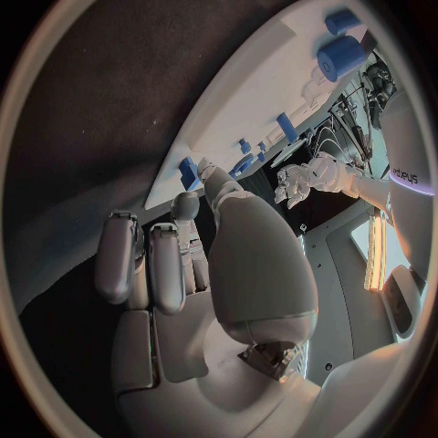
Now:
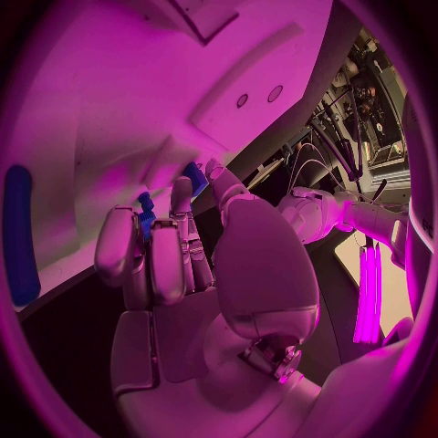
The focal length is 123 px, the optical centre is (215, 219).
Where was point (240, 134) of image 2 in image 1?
[297, 122]
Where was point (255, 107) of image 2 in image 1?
[306, 113]
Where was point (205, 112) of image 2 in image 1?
[296, 115]
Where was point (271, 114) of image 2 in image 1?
[310, 113]
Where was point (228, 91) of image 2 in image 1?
[303, 110]
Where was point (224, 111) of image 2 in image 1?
[299, 115]
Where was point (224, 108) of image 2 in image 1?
[300, 114]
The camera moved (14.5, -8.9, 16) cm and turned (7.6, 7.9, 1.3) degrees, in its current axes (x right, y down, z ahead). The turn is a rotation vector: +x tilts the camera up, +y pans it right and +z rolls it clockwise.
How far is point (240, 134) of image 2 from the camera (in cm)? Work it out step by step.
In image 1: (297, 122)
Lens distortion: too large to triangulate
Depth ≈ 14.1 cm
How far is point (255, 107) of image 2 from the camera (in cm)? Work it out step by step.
In image 1: (306, 113)
Lens distortion: too large to triangulate
Depth ≈ 10.2 cm
